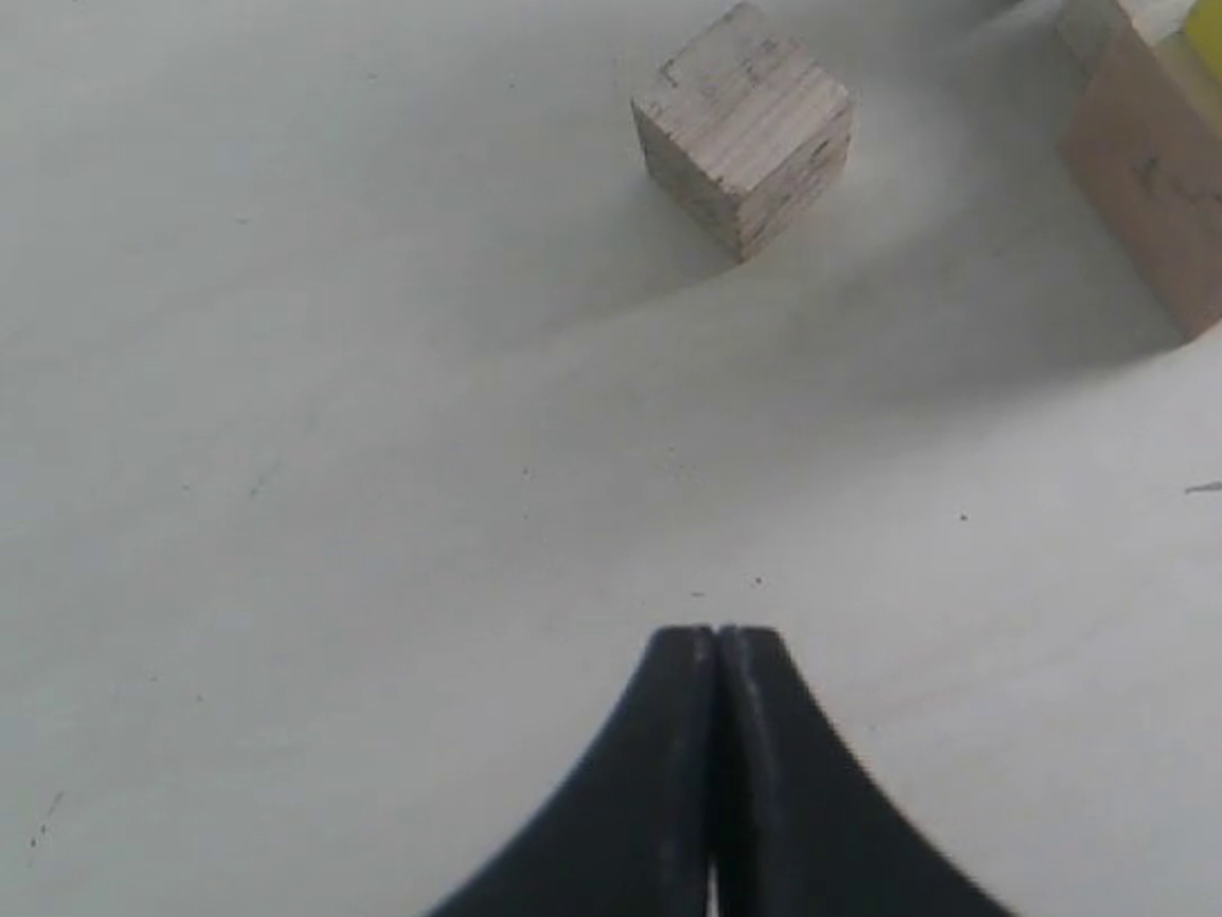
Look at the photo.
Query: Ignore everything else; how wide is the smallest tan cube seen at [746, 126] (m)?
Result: My estimate is 0.065 meters.
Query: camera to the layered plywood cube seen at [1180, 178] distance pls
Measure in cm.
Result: 32.2 centimeters.
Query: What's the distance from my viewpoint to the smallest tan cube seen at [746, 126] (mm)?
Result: I'd estimate 337 millimeters.
